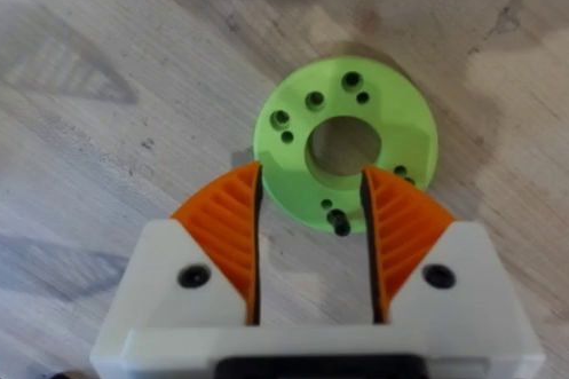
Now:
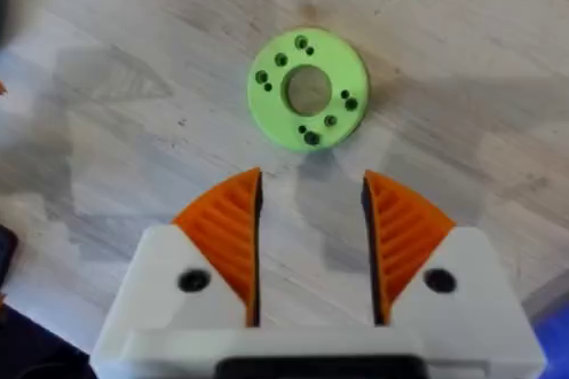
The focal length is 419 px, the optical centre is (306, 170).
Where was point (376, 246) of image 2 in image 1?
on the gripper
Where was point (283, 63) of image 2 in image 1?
[317, 106]
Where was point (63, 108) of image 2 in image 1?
out of view
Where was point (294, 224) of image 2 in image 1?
[288, 298]
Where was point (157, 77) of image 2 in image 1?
[113, 71]
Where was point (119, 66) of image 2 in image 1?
[52, 42]
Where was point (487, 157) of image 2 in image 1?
[559, 271]
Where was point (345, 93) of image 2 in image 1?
[400, 169]
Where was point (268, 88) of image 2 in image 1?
[287, 139]
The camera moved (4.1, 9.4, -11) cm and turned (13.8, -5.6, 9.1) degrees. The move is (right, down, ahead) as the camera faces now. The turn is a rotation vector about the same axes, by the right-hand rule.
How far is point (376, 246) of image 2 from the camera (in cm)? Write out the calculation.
Same point in image 1: it moves with the camera, so can't triangulate
Depth ≈ 16.4 cm
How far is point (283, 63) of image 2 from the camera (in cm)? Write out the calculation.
Same point in image 1: (317, 106)
Lens distortion: small
Without the rotation = (317, 106) rotated by (-13.8, 5.6, -9.1) degrees = (356, 203)
Disparity in y = 203 − 63 = 140 px
Pixels from centre = 203 − 170 = 33 px
Depth = (focal length × move down − pixels from centre × move ahead) / disparity = (419 × 9.4 − 33 × (-11)) / 140 = (3938.6 − (-363)) / 140 = 4301.6 / 140 = 30.7 cm
